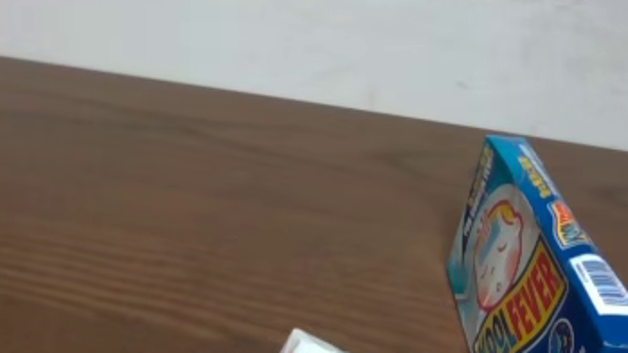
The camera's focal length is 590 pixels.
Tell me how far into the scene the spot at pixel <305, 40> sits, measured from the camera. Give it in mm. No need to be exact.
592 mm
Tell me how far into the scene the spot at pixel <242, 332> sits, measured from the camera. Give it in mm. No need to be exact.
336 mm
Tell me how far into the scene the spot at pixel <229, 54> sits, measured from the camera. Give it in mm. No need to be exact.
618 mm
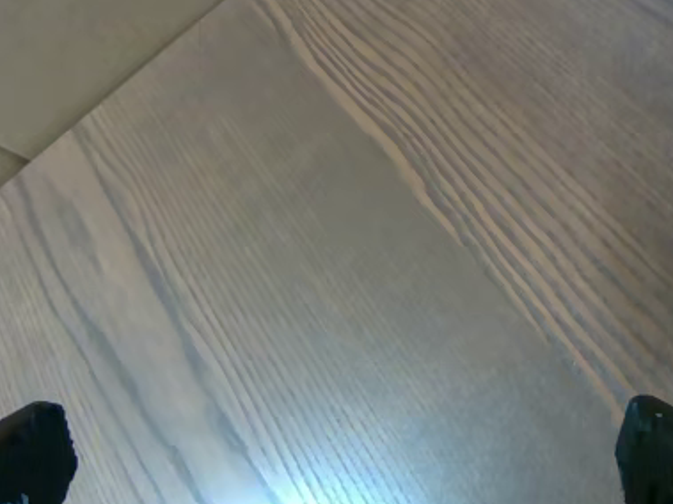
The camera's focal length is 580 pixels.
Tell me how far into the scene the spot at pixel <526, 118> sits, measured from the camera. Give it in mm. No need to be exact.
379 mm
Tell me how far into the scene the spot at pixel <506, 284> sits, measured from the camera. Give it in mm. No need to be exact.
357 mm
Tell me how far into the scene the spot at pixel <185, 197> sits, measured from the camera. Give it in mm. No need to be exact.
443 mm
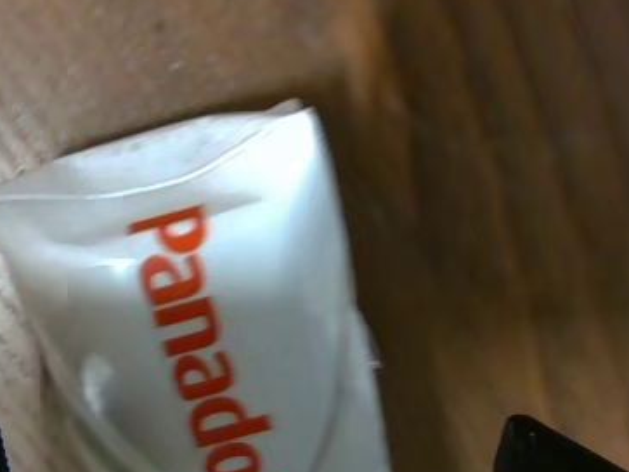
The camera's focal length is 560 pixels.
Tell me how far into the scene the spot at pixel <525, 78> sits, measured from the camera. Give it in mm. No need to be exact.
117 mm
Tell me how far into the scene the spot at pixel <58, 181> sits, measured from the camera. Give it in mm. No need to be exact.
86 mm
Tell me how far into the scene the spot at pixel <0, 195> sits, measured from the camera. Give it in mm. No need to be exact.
87 mm
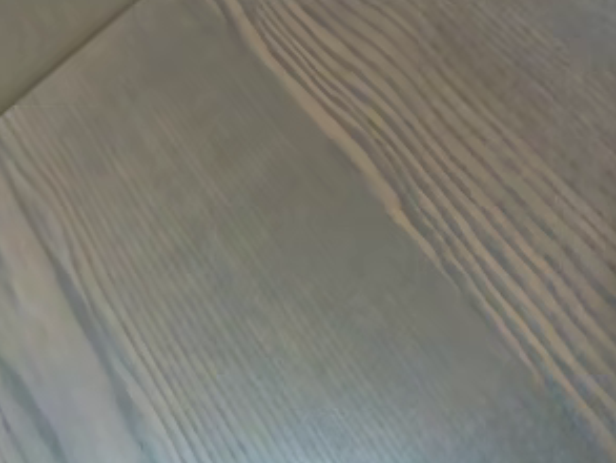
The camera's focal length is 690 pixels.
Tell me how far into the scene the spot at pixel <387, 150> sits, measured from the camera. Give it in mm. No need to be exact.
404 mm
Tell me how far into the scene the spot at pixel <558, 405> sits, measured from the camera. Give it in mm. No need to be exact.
335 mm
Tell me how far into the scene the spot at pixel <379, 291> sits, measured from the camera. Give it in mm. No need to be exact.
378 mm
